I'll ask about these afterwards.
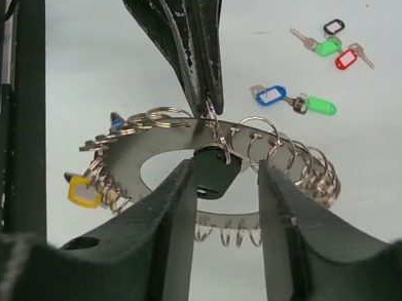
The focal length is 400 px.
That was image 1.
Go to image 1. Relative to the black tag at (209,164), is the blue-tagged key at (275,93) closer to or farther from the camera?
farther
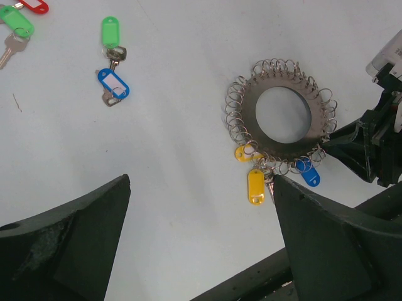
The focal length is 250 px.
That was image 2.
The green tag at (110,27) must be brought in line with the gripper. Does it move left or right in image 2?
right
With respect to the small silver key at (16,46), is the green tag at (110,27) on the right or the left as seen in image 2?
right
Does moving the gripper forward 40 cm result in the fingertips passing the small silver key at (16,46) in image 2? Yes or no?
Yes.
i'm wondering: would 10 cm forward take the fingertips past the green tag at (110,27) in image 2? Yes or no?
No.
